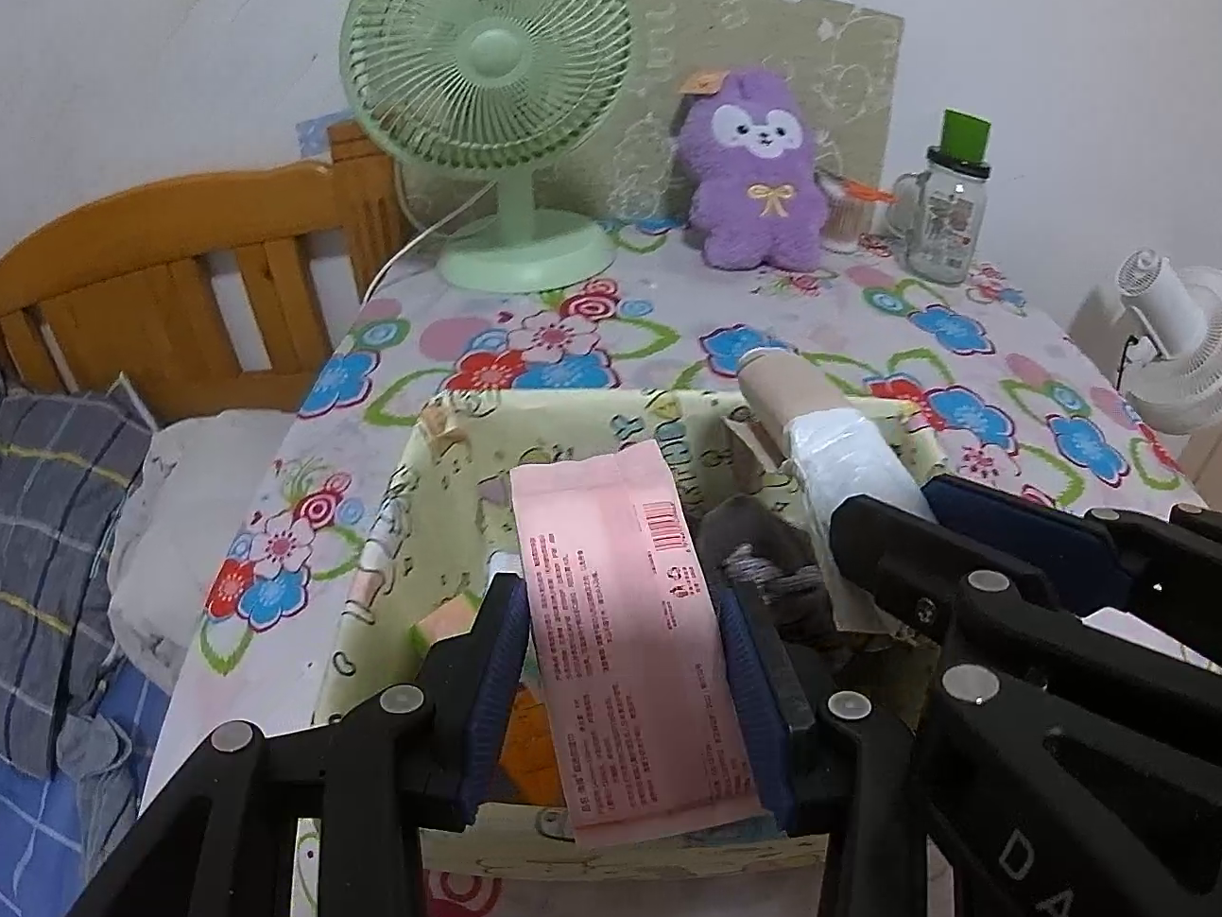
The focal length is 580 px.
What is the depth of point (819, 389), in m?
0.16
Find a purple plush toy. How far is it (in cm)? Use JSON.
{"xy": [757, 205], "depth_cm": 50.1}
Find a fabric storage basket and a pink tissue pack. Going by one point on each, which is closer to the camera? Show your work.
Fabric storage basket: at (442, 525), depth ≈ 20.7 cm
Pink tissue pack: at (652, 759), depth ≈ 10.0 cm
Comparison: 10.0 < 20.7
Answer: pink tissue pack
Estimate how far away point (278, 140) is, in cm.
52.4
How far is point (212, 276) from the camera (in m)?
0.62
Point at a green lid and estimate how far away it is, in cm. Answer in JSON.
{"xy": [962, 141], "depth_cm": 45.3}
